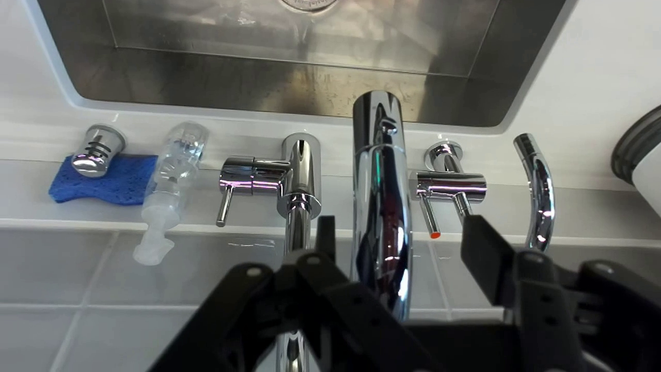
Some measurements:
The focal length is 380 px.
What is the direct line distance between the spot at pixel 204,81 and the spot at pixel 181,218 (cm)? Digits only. 21.8
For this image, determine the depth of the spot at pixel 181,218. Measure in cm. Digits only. 47.0
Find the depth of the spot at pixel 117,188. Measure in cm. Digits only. 47.5
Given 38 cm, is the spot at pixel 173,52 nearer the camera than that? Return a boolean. False
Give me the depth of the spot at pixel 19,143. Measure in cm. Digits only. 50.1
